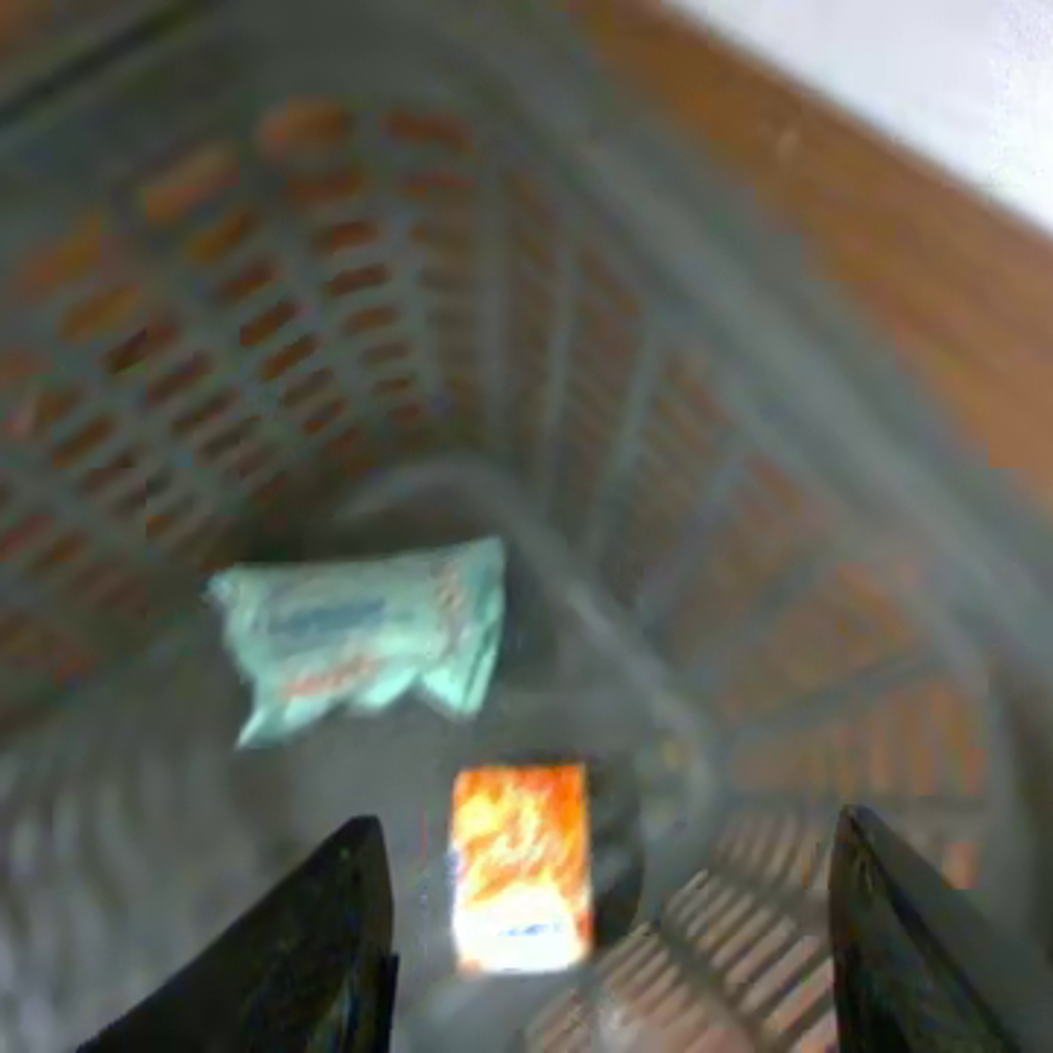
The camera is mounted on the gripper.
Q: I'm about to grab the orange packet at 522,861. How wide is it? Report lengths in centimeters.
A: 5.5
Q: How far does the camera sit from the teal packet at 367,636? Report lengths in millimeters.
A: 395
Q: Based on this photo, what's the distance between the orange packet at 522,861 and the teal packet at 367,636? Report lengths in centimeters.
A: 11.1
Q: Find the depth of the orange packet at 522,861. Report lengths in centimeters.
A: 37.8
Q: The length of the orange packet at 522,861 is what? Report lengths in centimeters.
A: 7.9
